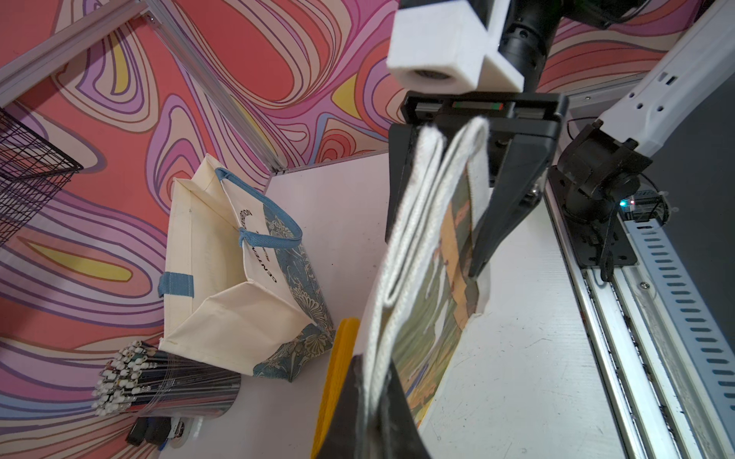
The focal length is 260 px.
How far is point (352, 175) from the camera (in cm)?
69.2
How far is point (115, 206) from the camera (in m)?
0.478
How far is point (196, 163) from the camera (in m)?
0.632
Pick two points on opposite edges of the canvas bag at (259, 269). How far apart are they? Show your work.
True size ≈ 25.8 cm
Edges: (166, 256), (315, 277)
Size in the image = sqrt((315 - 166)^2 + (277 - 256)^2) = 150 px
